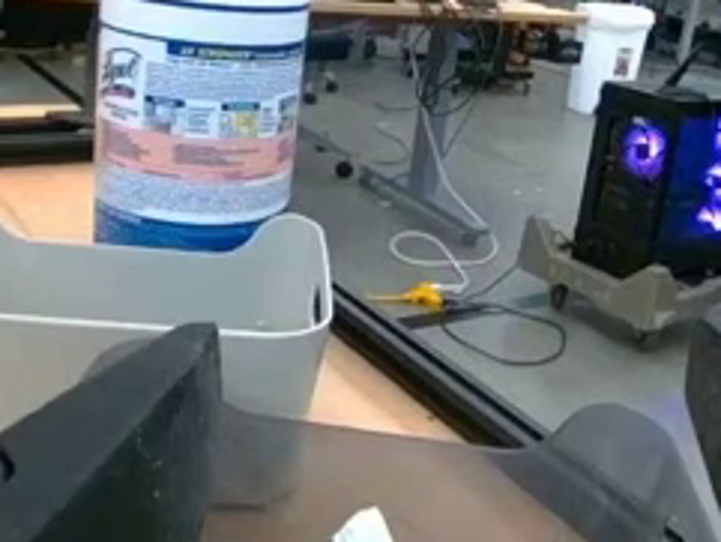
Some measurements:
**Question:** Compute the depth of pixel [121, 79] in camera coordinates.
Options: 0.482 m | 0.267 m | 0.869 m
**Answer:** 0.482 m

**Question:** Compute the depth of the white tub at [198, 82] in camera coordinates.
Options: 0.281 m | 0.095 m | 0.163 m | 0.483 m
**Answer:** 0.483 m

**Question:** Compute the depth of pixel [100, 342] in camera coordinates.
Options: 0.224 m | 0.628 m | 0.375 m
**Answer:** 0.375 m

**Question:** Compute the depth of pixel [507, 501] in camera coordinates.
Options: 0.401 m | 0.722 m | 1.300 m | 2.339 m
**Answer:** 0.401 m

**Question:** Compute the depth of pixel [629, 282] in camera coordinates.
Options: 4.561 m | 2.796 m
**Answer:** 2.796 m

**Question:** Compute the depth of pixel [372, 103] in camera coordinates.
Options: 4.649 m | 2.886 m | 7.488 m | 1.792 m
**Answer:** 4.649 m

